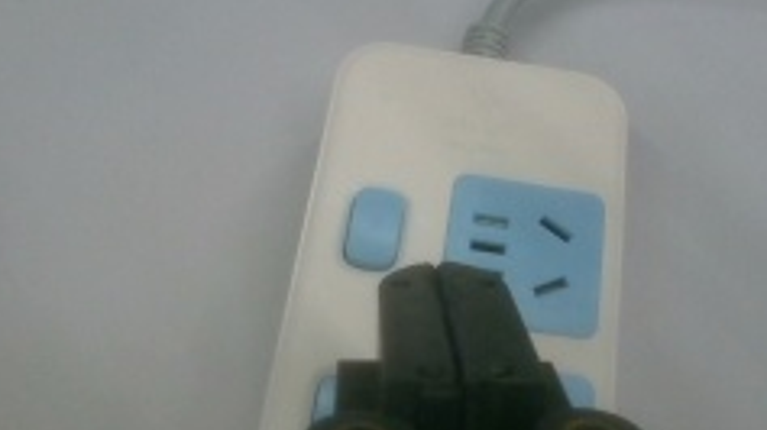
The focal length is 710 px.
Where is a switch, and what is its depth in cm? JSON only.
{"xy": [377, 227], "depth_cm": 15.6}
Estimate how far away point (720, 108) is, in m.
0.206
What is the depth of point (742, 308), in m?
0.185
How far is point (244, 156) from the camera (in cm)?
19.3
